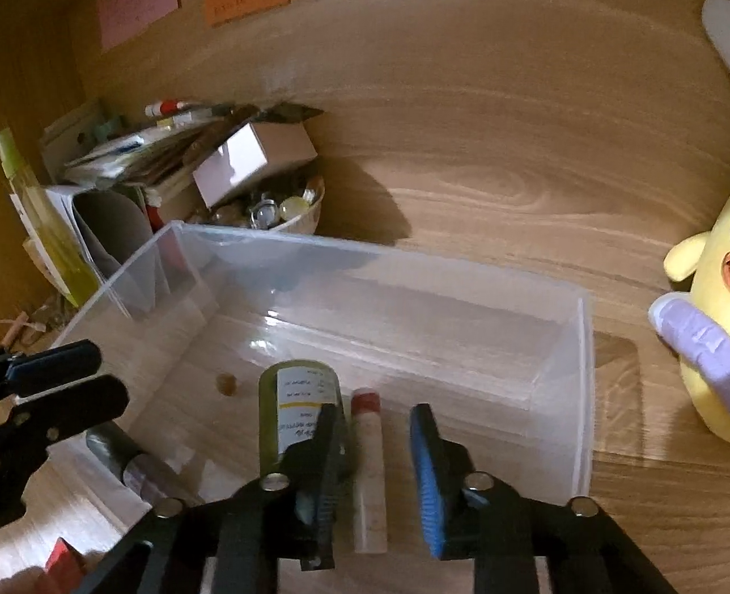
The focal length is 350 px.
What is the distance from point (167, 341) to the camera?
219mm

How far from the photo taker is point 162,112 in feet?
0.90

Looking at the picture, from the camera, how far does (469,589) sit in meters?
0.11

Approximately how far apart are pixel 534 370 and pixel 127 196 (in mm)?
306

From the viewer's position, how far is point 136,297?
7.65 inches

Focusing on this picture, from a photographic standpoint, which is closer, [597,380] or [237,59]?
[597,380]

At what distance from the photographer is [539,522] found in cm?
6.0

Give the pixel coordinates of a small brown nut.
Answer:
(226, 384)

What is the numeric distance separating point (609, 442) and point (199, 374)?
0.26 m

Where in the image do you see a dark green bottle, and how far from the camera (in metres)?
(296, 407), 0.139 metres

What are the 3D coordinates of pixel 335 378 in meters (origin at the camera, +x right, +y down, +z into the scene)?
(-0.014, 0.039, 0.164)

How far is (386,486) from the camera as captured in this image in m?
0.15

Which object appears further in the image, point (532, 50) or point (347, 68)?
point (347, 68)

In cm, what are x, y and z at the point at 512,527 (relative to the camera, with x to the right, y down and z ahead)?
(3.1, 4.7, 5.6)

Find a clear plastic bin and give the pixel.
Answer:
(585, 407)

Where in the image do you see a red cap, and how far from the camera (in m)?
(366, 402), 0.166 m

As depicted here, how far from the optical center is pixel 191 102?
268mm

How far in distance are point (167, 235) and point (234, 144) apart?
7.7 centimetres

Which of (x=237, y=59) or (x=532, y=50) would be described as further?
(x=237, y=59)

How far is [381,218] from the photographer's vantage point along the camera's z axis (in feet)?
0.98

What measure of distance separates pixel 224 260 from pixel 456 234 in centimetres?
18.0
